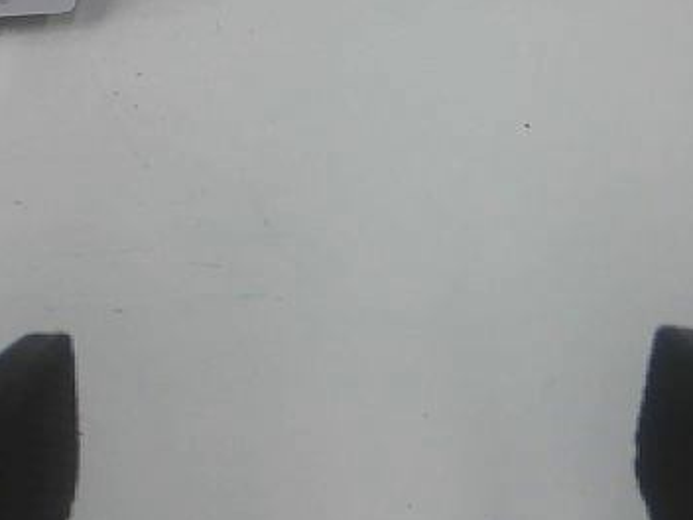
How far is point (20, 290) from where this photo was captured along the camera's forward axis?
435mm

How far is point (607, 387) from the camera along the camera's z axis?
39.7 cm

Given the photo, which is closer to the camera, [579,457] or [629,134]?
[579,457]

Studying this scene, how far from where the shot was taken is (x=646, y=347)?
0.406 m

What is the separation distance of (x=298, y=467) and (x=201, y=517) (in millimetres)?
39

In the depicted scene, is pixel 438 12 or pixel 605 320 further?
pixel 438 12

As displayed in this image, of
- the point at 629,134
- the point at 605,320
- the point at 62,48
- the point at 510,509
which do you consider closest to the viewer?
the point at 510,509

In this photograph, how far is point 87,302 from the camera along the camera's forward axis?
1.413ft

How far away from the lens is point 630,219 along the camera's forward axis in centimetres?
44.4

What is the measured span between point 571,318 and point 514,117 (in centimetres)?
11.6

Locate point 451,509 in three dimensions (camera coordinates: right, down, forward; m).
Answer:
(0.038, 0.090, 0.372)

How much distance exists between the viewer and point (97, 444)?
0.393m

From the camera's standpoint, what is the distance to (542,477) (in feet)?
1.238

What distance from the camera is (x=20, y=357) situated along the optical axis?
10.9 cm

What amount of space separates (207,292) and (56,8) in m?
0.193

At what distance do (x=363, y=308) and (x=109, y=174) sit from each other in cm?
14.4

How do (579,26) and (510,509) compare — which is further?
(579,26)

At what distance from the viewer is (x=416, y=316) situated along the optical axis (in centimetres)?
41.9

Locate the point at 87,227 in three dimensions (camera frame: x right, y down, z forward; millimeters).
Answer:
(-118, -15, 453)

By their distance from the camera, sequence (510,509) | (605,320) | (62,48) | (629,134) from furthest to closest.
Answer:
(62,48)
(629,134)
(605,320)
(510,509)

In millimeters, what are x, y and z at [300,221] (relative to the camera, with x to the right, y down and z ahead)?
(-21, -18, 450)

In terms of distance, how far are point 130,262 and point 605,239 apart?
0.691 ft

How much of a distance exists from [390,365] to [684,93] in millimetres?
212
